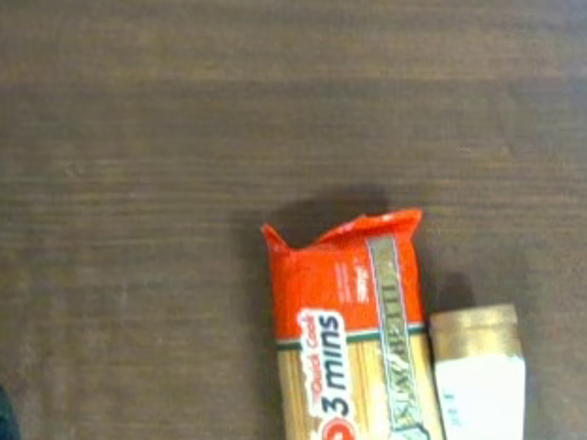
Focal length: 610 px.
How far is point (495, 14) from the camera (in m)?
0.42
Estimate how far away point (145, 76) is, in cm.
39.5
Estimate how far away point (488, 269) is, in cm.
37.9
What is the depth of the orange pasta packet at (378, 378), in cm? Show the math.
Actual size ~ 8.1 cm
Edges: (282, 389), (431, 372)
Size in the image = sqrt((431 - 282)**2 + (389 - 372)**2) = 150 px
Depth = focal length * actual size / size in the image = 610 * 8.1 / 150 = 32.9 cm
